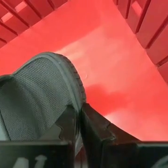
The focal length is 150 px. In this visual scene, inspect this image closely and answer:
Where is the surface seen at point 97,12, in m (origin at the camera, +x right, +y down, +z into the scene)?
(0.025, -0.133, 0.288)

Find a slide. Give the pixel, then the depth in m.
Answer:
[22,98], 0.125 m

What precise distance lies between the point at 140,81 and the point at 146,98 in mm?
29

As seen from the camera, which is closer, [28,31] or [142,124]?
[142,124]

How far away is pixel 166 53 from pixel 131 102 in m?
0.094

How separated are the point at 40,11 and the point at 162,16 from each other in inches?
8.46

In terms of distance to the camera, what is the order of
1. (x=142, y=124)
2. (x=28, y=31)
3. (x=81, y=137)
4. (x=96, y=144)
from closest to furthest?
(x=96, y=144), (x=81, y=137), (x=142, y=124), (x=28, y=31)

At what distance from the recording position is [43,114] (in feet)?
0.412

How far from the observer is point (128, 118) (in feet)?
0.869

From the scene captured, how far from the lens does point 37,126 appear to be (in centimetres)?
12.6

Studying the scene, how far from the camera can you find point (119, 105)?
26.9 cm

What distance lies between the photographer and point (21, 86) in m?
0.125

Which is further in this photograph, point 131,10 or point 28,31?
point 28,31

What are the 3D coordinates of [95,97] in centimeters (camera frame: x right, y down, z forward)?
(2.0, 2.5, 27.8)

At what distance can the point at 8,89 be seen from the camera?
0.397 feet

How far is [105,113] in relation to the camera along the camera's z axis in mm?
273

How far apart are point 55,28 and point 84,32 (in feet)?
0.202

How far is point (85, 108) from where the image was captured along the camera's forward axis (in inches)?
3.82
